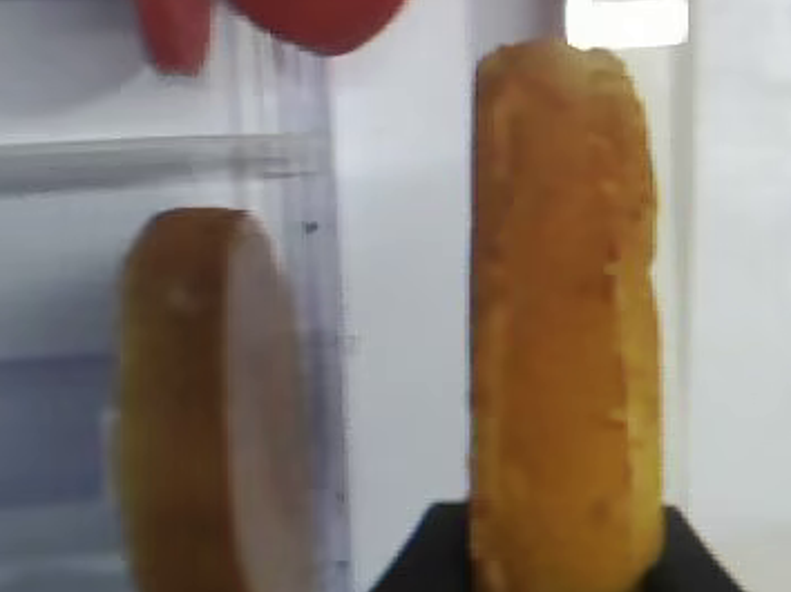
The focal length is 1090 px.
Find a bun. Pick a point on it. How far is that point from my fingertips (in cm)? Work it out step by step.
Where the fingertips would meet: pixel (561, 582), depth ~ 12.1 cm
Bun: pixel (566, 385), depth ~ 9.9 cm
Ahead = object depth - fingertip depth = 9.9 - 12.1 = -2.2 cm
Right of the fingertips ~ 0.0 cm
Down from the fingertips ~ -2.3 cm
Straight-line distance = sqrt(ahead**2 + right**2 + down**2) = sqrt((-2.2)**2 + 0.0**2 + (-2.3)**2) = 3.2 cm
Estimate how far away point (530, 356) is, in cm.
9.9
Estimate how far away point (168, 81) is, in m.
0.256
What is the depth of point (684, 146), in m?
0.275
